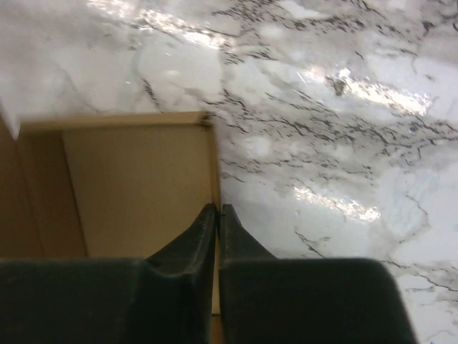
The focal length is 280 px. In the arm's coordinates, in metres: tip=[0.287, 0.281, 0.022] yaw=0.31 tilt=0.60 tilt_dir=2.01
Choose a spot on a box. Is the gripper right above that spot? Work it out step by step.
Box: pixel (107, 185)
Going straight down, the gripper lands at: (220, 206)
Gap right in the image ≈ -0.064 m
Gap up in the image ≈ 0.011 m
Image right, in the arm's axes = (cos(yaw), sin(yaw)) = (cos(0.31), sin(0.31)) = (0.952, 0.305)
Image up, in the arm's axes = (-sin(yaw), cos(yaw)) = (-0.305, 0.952)
Move = gap right × image right + gap up × image up = -0.064 × (0.952, 0.305) + 0.011 × (-0.305, 0.952) = (-0.064, -0.009) m
Target = tip + move = (0.287, 0.281) + (-0.064, -0.009) = (0.223, 0.272) m
Length of the move = √((-0.064)² + (-0.009)²) = 0.065 m
Lined up (within 0.02 m)? 0.065 ≥ 0.02, so no
